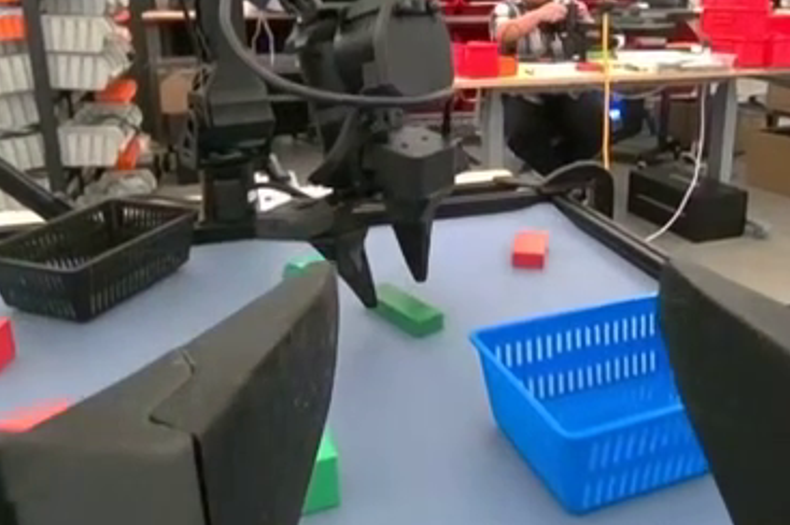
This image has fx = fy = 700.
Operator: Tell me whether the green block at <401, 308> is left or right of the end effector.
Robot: left
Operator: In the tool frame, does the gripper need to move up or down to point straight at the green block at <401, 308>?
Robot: down
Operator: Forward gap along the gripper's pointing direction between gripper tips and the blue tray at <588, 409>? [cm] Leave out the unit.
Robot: 24.5
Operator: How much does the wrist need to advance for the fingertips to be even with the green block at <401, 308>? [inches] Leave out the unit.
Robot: 14.3
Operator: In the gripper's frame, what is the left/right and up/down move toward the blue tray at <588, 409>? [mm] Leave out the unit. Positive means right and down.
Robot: (+83, +227)
